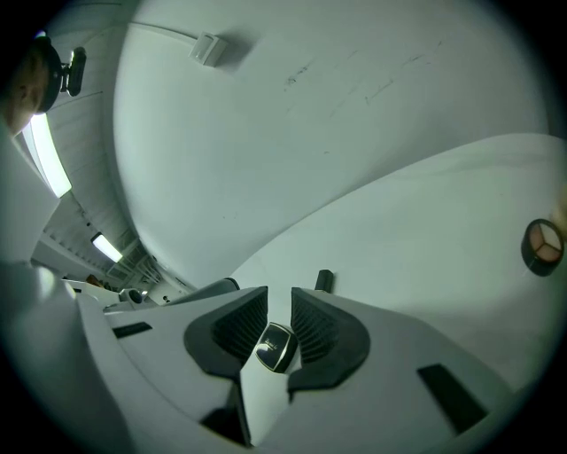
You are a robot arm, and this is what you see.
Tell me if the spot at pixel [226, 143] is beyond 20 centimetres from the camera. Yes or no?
Yes
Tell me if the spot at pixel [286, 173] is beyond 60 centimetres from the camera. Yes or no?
No
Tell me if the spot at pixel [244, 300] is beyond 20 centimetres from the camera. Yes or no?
No
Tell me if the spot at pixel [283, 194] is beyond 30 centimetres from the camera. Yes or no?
Yes
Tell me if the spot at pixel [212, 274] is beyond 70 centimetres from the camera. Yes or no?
Yes
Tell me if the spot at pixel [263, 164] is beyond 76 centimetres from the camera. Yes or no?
No
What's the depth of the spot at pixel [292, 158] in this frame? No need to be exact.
Roughly 36 centimetres
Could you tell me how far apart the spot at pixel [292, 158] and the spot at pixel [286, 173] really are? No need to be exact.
Roughly 5 centimetres
